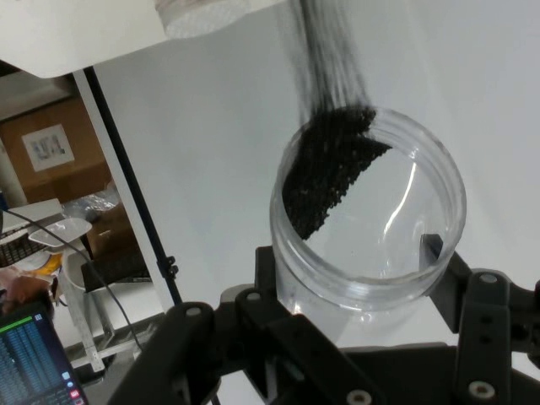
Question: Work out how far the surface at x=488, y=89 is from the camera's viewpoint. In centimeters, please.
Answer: 99.8 centimeters

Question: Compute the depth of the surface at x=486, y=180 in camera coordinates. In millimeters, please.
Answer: 1038 millimeters

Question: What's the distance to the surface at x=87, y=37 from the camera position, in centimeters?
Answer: 66.1 centimeters

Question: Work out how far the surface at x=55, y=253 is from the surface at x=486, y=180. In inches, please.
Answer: 73.2 inches

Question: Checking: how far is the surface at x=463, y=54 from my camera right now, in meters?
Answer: 0.990 meters

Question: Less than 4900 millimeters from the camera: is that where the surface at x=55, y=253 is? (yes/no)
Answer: Yes

